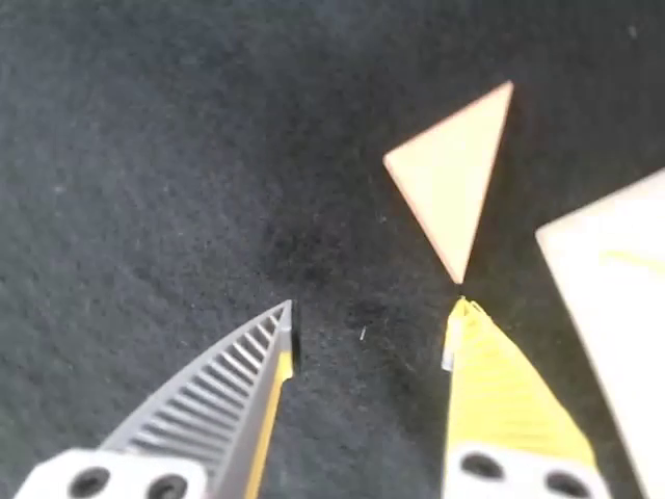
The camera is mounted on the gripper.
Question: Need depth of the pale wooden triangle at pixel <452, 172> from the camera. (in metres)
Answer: I'd estimate 0.133 metres.

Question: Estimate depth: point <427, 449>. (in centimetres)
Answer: Maybe 16.0 centimetres.

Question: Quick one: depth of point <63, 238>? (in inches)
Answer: The depth is 6.3 inches.

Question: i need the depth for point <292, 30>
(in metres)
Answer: I'd estimate 0.130 metres.

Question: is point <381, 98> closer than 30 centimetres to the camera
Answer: Yes.

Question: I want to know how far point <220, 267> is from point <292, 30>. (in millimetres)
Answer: About 75 millimetres apart.

